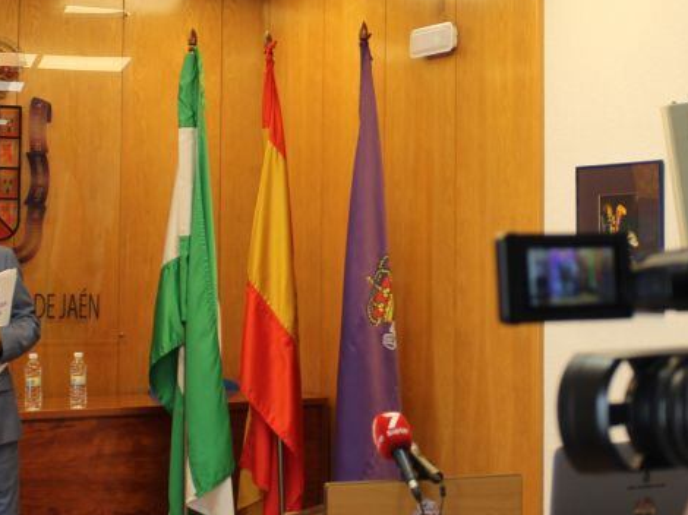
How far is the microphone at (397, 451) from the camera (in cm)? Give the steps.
Opposite edges: (396, 411), (416, 501)
Actual size across the view ~ 21.9 cm
Size in pixels = sqrt((416 - 396)**2 + (501 - 411)**2) = 92 px
Focal length ~ 1330 px
Depth = focal length * actual size / size in pixels = 1330 * 21.9 / 92 = 316.6 cm
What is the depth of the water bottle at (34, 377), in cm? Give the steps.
Opposite edges: (32, 351), (33, 411)
Actual size across the view ~ 24.7 cm
Size in pixels = sqrt((33 - 32)**2 + (411 - 351)**2) = 60 px
Depth = focal length * actual size / size in pixels = 1330 * 24.7 / 60 = 547.5 cm
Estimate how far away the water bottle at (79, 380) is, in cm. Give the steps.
Opposite edges: (78, 351), (78, 409)
Actual size across the view ~ 24.4 cm
Size in pixels = 409 - 351 = 58 px
Depth = focal length * actual size / size in pixels = 1330 * 24.4 / 58 = 559.5 cm
